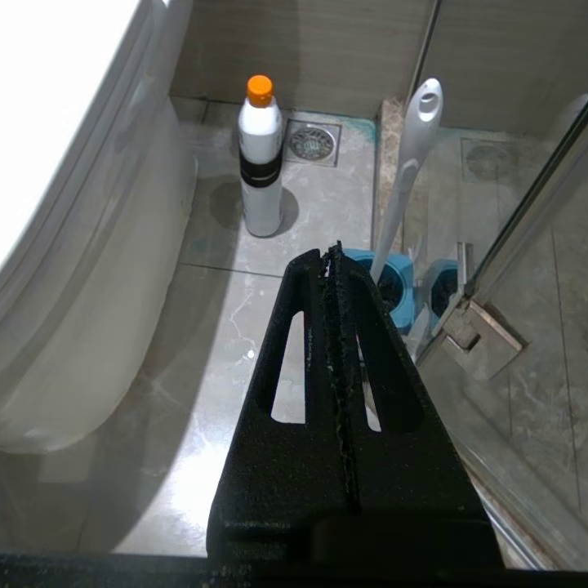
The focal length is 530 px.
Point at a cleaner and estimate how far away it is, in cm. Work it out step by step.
Position in the image: (261, 129)
Edges: (239, 155), (282, 155)
Span in pixels = 282 − 239 = 43 px
Actual span ≈ 5.5 cm
Depth = focal length × actual span ÷ span in pixels = 530 × 5.5 ÷ 43 = 67.8 cm
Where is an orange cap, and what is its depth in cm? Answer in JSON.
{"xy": [258, 88], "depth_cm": 62.7}
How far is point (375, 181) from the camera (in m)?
0.88
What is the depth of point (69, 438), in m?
0.68
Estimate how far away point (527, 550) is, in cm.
58.0
